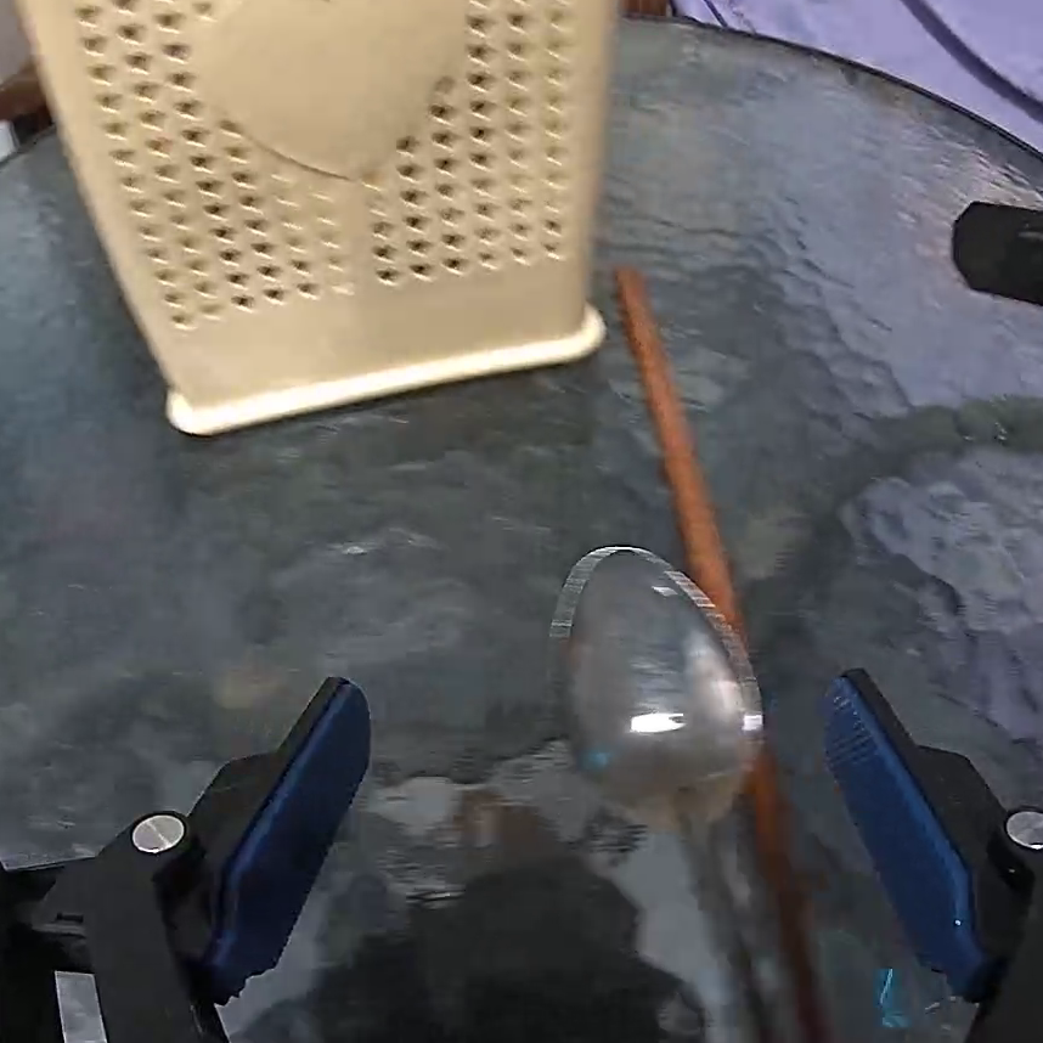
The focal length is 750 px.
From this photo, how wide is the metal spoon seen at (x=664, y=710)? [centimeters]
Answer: To grasp the metal spoon seen at (x=664, y=710), the gripper must open about 4 cm.
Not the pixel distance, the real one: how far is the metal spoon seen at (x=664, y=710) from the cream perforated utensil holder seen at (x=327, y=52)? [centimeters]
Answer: The real-world distance between the metal spoon seen at (x=664, y=710) and the cream perforated utensil holder seen at (x=327, y=52) is approximately 15 cm.
